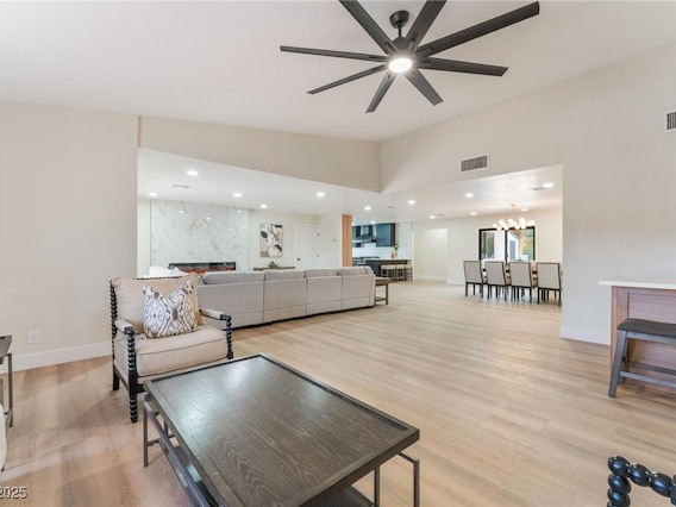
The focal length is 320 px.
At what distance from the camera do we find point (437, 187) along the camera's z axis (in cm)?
559

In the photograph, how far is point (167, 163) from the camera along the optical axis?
444cm

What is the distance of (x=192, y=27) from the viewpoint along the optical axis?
8.08ft

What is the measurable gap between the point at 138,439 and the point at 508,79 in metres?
4.83

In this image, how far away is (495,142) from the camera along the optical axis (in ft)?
15.2

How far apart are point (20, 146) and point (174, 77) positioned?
5.58 ft

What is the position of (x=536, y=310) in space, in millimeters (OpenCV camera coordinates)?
(3729, 1060, 6040)

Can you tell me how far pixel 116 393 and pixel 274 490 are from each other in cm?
235

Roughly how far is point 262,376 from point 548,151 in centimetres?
441

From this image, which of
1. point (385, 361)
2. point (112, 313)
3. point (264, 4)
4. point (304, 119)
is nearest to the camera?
point (264, 4)

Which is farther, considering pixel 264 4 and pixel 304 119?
pixel 304 119

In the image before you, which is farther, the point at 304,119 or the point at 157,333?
the point at 304,119

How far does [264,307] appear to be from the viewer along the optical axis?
491cm

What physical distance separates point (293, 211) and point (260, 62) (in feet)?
21.7

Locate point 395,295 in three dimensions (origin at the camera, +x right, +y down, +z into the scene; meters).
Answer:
(1.47, 1.07, 8.18)

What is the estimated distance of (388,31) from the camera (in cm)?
278

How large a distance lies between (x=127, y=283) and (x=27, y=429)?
1114 millimetres

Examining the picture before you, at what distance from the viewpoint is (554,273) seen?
6479mm

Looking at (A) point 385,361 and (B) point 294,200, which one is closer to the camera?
(A) point 385,361

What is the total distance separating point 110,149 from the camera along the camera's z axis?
361 cm

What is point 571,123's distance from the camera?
3.96 metres

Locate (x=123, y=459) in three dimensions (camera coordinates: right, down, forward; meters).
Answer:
(-1.20, 1.15, 1.82)

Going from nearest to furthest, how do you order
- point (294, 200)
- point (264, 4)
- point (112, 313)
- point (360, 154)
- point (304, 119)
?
point (264, 4)
point (112, 313)
point (304, 119)
point (360, 154)
point (294, 200)
